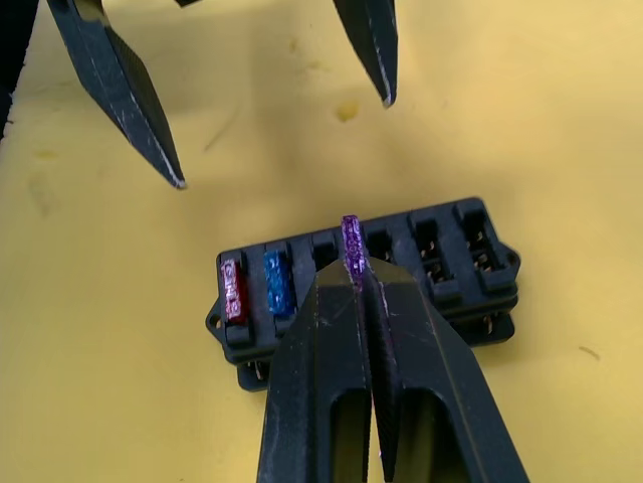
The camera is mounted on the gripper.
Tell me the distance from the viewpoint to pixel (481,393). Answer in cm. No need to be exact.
That's 6 cm.
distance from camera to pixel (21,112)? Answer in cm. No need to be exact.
Somewhere near 21 cm.
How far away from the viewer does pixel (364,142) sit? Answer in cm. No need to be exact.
18 cm or so.
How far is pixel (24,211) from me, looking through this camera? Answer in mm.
Its depth is about 180 mm.
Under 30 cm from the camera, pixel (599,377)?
yes
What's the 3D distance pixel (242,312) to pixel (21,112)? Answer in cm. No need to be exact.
~19 cm
